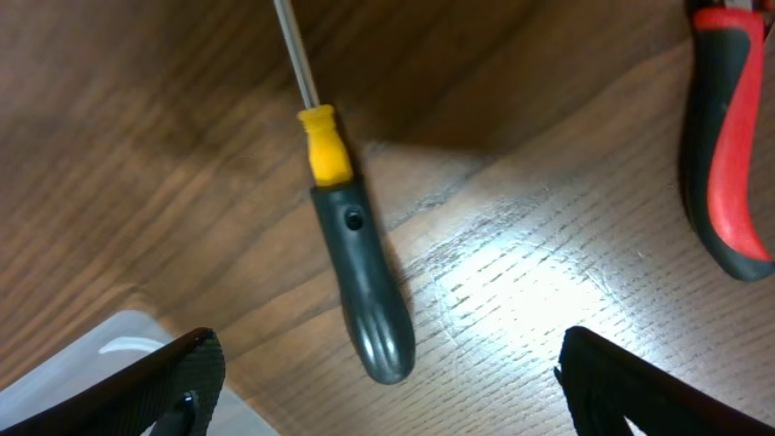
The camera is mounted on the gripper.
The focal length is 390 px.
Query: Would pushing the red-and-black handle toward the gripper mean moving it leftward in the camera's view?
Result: yes
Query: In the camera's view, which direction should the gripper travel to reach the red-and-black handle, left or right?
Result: right
